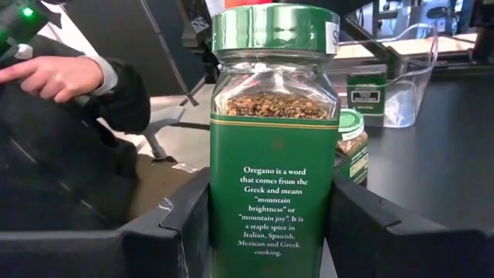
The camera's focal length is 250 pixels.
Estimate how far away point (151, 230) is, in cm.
5.8
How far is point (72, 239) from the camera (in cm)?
3.5
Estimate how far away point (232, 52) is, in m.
0.077
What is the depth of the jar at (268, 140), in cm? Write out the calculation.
True size ≈ 4.1 cm
Endpoints: (211, 140), (336, 140)
Apparent size = 336 - 211 = 125 px
Depth = focal length × true size / apparent size = 250 × 4.1 / 125 = 8.2 cm
